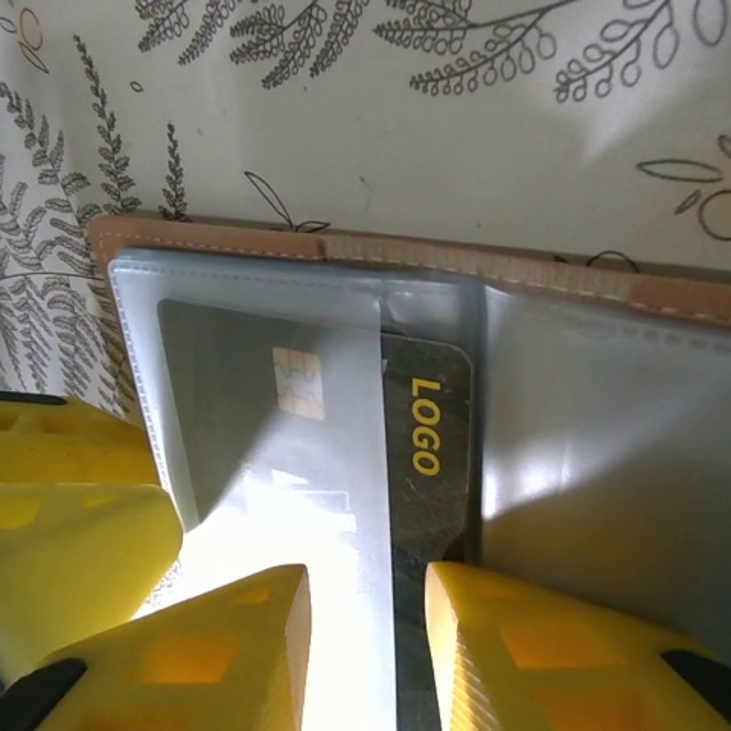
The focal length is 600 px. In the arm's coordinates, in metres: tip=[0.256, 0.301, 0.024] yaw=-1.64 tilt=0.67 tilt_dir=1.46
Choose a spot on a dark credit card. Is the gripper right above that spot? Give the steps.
Dark credit card: pixel (425, 427)
Where the gripper would land: (393, 571)
Offset right in the image ≈ 0.005 m
Offset up in the image ≈ 0.028 m
Image right, in the arm's axes = (cos(yaw), sin(yaw)) = (cos(-1.64), sin(-1.64)) = (-0.069, -0.998)
Image up, in the arm's axes = (-sin(yaw), cos(yaw)) = (0.998, -0.069)
Move = offset right * image right + offset up * image up = 0.005 * (-0.069, -0.998) + 0.028 * (0.998, -0.069) = (0.028, -0.007) m
Goal = tip + move = (0.256, 0.301) + (0.028, -0.007) = (0.284, 0.294) m
Length of the move = sqrt(0.028^2 + (-0.007)^2) = 0.029 m
Lined up (within 0.02 m)? 0.029 >= 0.02, so no
